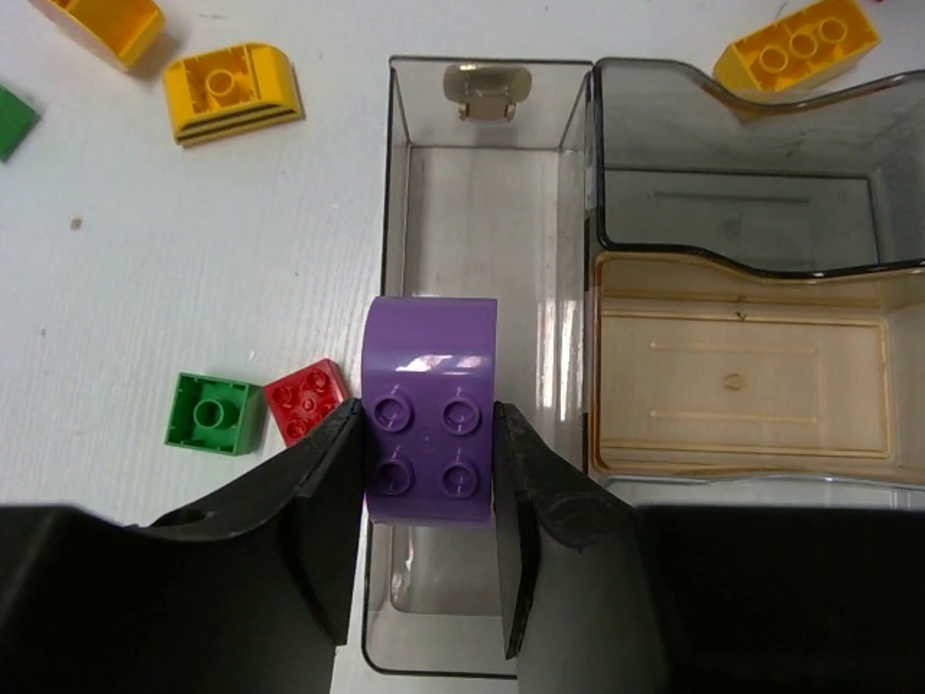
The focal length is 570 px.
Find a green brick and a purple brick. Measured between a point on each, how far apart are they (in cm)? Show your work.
Green brick: pixel (217, 412), depth ~ 25.3 cm
Purple brick: pixel (428, 347), depth ~ 13.3 cm
Offset across the image ~ 10.3 cm
Depth offset = 25.3 - 13.3 = 12.0 cm
Straight-line distance = sqrt(offset across the image**2 + depth offset**2) = sqrt(10.3**2 + 12.0**2) = 15.8 cm
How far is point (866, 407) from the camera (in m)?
0.262
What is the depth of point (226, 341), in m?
0.270
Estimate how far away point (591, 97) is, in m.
0.218
